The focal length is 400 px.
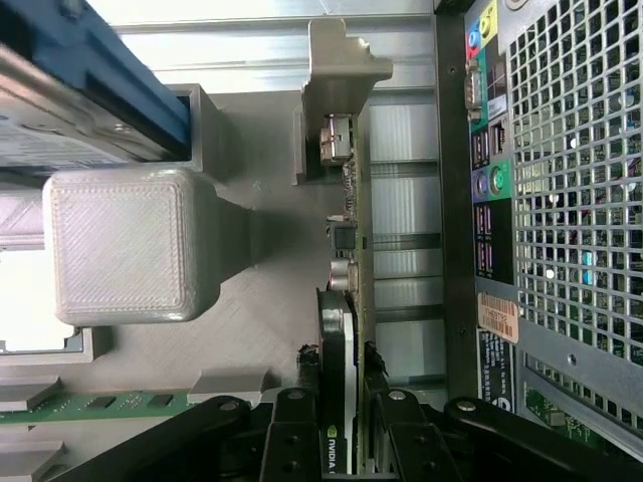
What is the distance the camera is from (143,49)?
21.2cm

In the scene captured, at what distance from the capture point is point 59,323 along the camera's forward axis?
0.192m

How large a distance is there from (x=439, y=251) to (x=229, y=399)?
0.150 m

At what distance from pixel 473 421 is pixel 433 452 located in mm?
22

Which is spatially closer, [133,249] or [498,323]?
[133,249]

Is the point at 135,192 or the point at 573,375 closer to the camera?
the point at 135,192

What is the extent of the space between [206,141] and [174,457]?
0.137 m

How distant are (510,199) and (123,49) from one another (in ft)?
0.502

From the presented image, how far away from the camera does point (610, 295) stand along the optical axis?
0.113m

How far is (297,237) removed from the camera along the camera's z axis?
0.211 m

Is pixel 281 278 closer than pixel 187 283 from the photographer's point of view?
No

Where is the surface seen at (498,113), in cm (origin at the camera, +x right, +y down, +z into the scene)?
(7.8, -5.7, 17.1)

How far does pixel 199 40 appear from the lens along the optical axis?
21.2 cm

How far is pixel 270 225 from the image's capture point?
211mm

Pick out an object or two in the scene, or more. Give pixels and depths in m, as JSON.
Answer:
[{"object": "grey holder", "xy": [256, 342], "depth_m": 0.212}, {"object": "computer case", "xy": [573, 201], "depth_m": 0.130}, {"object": "gpu", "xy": [349, 291], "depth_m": 0.145}]

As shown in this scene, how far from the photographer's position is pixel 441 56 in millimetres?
199

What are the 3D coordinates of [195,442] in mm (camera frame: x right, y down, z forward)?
(-28, 44, 87)

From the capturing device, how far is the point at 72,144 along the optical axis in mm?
137
